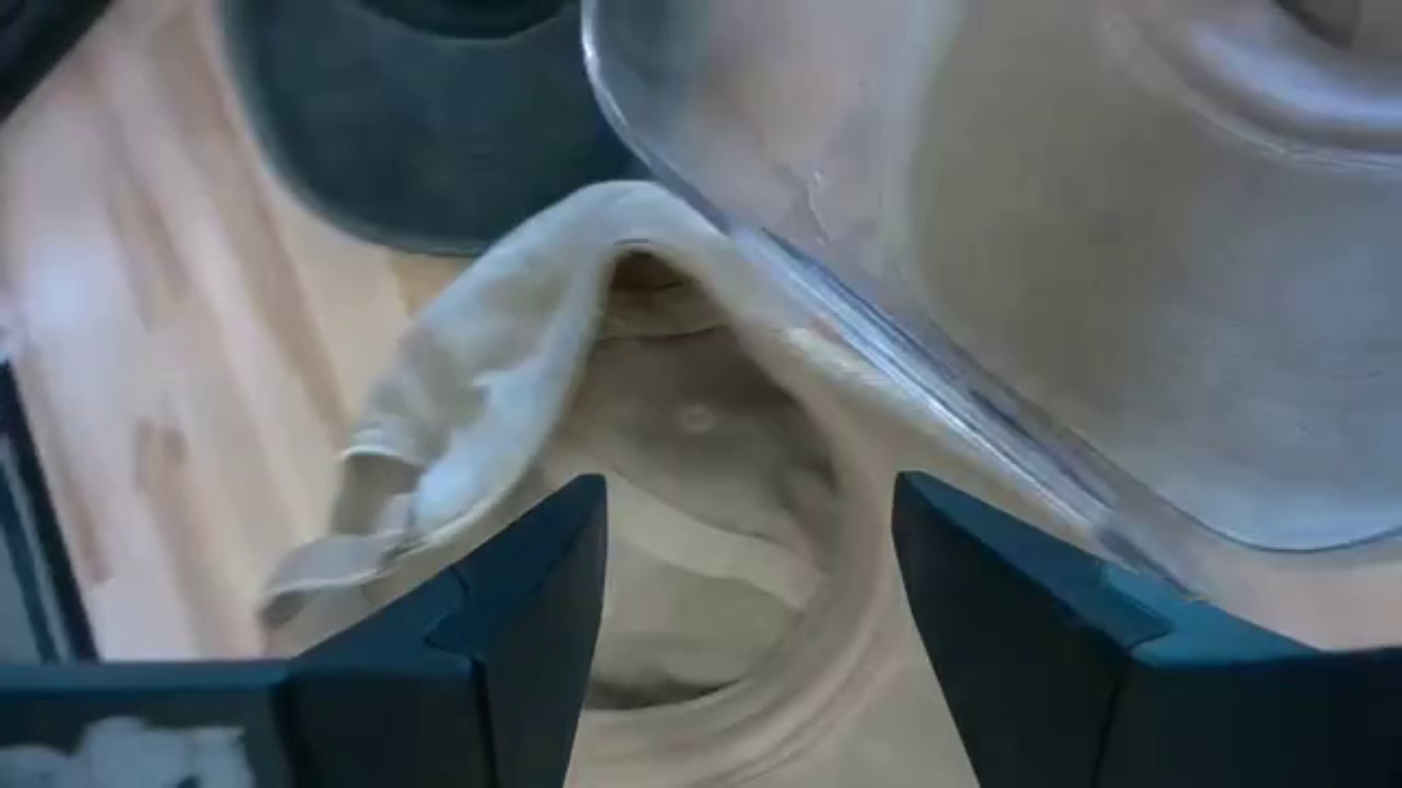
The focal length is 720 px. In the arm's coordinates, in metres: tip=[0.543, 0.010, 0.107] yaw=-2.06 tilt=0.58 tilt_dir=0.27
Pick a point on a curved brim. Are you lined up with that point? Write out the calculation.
Curved brim: at (430, 132)
Spot straight below the gripper: (885, 476)
Offset right in the image ≈ -0.142 m
Offset up in the image ≈ 0.112 m
Image right, in the arm's axes = (cos(yaw), sin(yaw)) = (cos(-2.06), sin(-2.06)) = (-0.470, -0.883)
Image up, in the arm's axes = (-sin(yaw), cos(yaw)) = (0.883, -0.470)
Move = offset right × image right + offset up × image up = -0.142 × (-0.470, -0.883) + 0.112 × (0.883, -0.470) = (0.166, 0.073) m
Goal = tip + move = (0.543, 0.010) + (0.166, 0.073) = (0.709, 0.083) m
Distance to move = √(0.166² + 0.073²) = 0.181 m
Lined up (within 0.02 m)? 0.181 ≥ 0.02, so no
